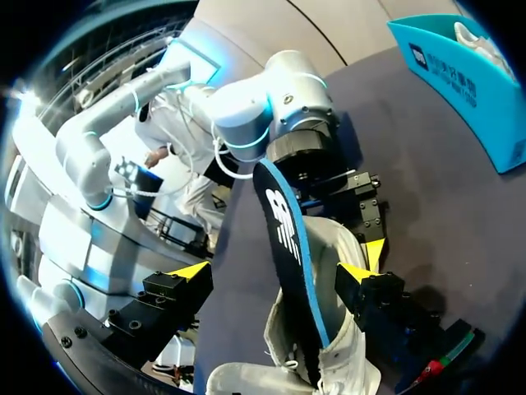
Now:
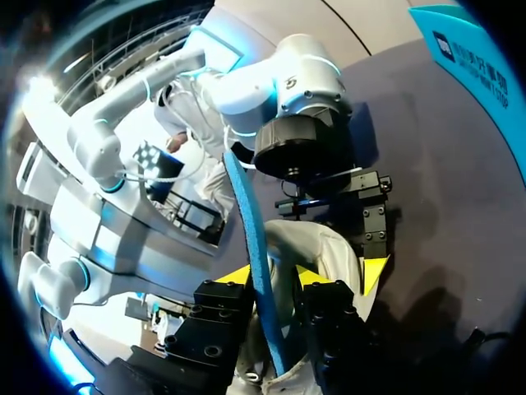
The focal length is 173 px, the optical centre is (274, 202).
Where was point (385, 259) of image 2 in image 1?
[382, 241]
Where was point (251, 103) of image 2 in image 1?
[248, 116]
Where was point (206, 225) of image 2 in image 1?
[189, 240]
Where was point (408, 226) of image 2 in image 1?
[396, 214]
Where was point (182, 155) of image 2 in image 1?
[159, 171]
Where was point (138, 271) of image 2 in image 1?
[131, 291]
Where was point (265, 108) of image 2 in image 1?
[258, 120]
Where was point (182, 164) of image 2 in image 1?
[162, 180]
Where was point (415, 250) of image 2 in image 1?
[404, 233]
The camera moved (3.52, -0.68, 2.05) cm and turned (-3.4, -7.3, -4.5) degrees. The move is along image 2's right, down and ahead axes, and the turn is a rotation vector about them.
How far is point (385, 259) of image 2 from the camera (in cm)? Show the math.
Match in image 1: (382, 241)
Lens distortion: too large to triangulate
Depth by eye ≈ 11.4 cm
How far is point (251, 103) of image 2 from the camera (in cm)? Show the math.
Match in image 1: (248, 116)
Lens distortion: too large to triangulate
Depth by eye ≈ 23.2 cm
